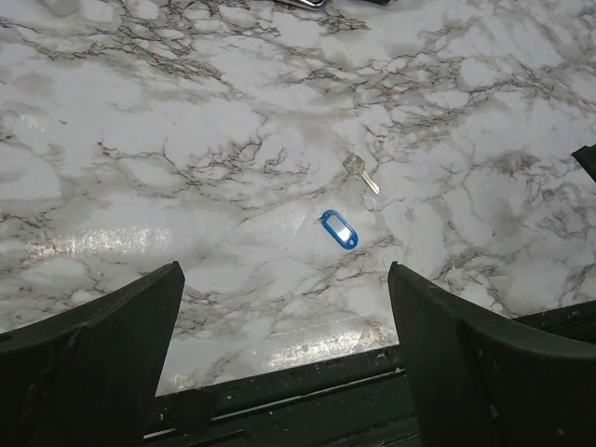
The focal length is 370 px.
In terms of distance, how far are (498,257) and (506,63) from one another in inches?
11.50

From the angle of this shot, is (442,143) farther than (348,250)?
Yes

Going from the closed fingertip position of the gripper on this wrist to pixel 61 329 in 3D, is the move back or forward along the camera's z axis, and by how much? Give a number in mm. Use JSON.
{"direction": "back", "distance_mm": 67}

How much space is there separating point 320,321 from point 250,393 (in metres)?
0.093

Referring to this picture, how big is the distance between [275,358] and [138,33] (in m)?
0.335

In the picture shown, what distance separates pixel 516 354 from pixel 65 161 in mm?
349

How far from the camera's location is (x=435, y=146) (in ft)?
1.490

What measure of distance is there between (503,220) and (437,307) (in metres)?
0.441

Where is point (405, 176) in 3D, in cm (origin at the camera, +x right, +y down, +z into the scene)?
(12.4, -6.1, 43.0)

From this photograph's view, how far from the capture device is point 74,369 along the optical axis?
7.9 centimetres

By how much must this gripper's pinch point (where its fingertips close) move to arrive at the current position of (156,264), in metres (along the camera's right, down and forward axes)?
(-0.120, 0.013, 0.170)

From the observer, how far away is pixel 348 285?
38.0cm

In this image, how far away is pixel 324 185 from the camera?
0.390 metres

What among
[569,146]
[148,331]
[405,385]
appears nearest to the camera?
[148,331]

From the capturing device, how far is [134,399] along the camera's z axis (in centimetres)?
10.8

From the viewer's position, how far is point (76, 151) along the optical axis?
1.020 feet

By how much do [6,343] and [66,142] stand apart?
0.292m

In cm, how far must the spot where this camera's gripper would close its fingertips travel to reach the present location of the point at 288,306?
21.3

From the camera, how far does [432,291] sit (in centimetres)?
11.3

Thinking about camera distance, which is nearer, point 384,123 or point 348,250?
point 348,250

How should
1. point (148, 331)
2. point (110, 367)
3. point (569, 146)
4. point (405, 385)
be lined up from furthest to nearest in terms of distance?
point (569, 146) → point (405, 385) → point (148, 331) → point (110, 367)

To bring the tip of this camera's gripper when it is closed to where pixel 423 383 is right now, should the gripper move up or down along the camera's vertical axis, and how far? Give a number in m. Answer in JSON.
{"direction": "down", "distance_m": 0.029}

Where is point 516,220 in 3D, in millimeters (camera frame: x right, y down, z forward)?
(288, -10, 483)

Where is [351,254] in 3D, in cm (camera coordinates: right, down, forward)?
(5.4, 2.8, 38.7)

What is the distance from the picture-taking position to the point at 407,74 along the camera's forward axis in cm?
45.9

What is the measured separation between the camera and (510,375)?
0.212 ft

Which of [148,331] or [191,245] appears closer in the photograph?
[148,331]
